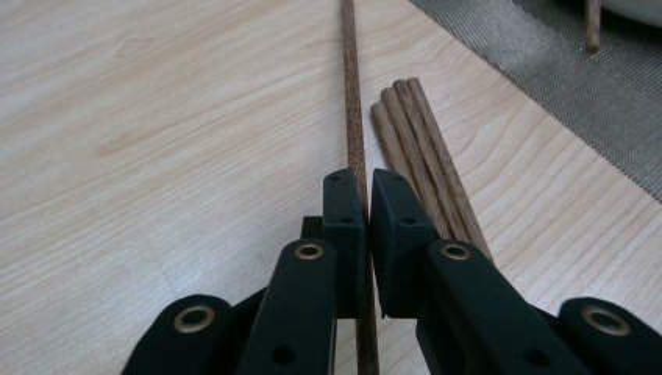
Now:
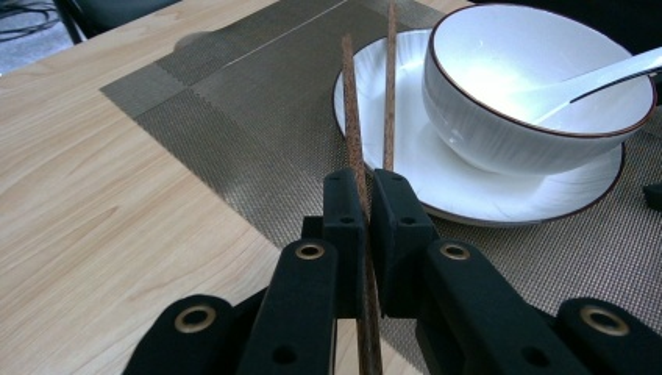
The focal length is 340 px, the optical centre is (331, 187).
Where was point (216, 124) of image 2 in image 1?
out of view
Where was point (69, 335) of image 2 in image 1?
[257, 61]
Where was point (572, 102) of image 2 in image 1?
out of view
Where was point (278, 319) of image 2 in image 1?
on the gripper
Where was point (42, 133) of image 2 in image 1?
out of view
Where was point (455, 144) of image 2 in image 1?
out of view
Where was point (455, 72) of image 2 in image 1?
out of view
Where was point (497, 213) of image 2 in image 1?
out of view
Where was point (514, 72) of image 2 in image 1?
out of view
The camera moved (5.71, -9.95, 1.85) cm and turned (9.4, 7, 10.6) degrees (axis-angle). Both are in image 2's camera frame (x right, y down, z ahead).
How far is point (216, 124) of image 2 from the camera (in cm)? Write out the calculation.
Same point in image 1: out of view, so can't triangulate
Estimated depth ~ 25.0 cm
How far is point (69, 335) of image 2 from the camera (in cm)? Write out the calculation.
Same point in image 1: (257, 61)
Lens distortion: small
Corrected for the turn = (257, 61) rotated by (-9.4, -7, -10.6) degrees = (199, 137)
Shift in y = 137 - 335 = -198 px
Pixels from centre = 137 - 187 = -50 px
Depth = (focal length * move down - pixels from centre * move ahead) / shift = (340 * (-9.95) - (-50) * 1.85) / (-198) = (-3383 - (-92.5)) / (-198) = -3290.5 / (-198) = 16.6 cm
